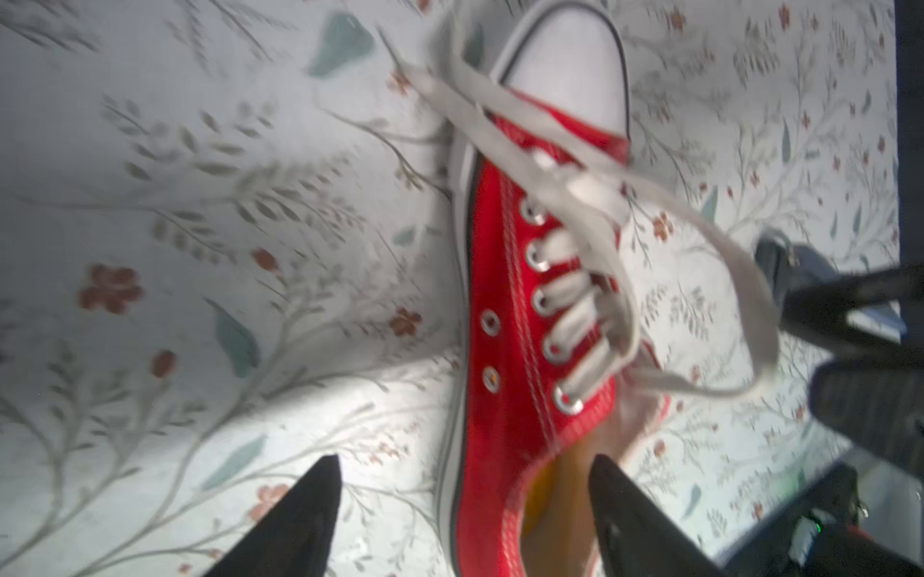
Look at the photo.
In its own frame, the gripper should go toward the red shoe by 3.7 centimetres to the right and 0.9 centimetres up.
The forward distance from the fingertips along the gripper's axis to the red shoe is 2.6 centimetres.
